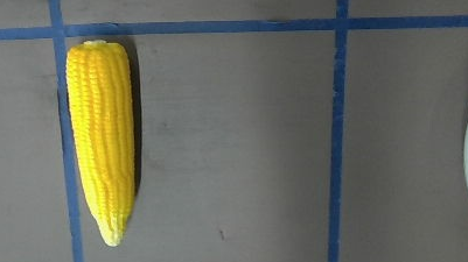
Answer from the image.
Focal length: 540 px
Does a 4 inches opening suffice to grasp the corn at [98, 78] across its width?
yes
What's the distance to the corn at [98, 78] from the camera position?
That's 16.6 inches.
The corn at [98, 78] length?
Estimated 7.1 inches.
